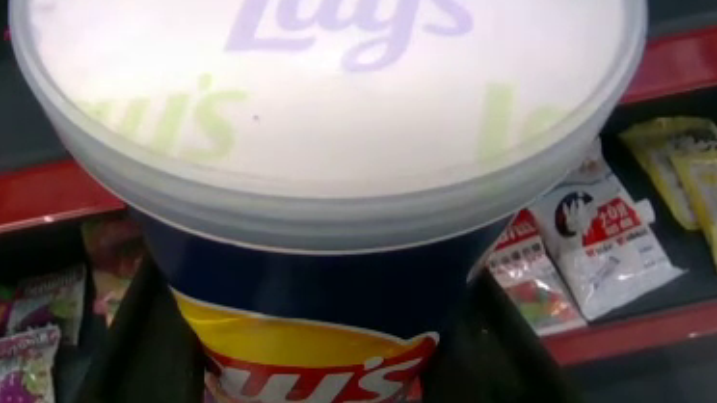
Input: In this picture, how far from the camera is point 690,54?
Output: 45.3 cm.
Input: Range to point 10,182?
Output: 37.9 cm.
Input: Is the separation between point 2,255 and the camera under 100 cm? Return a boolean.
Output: True
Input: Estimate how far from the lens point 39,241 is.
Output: 81.9 cm.
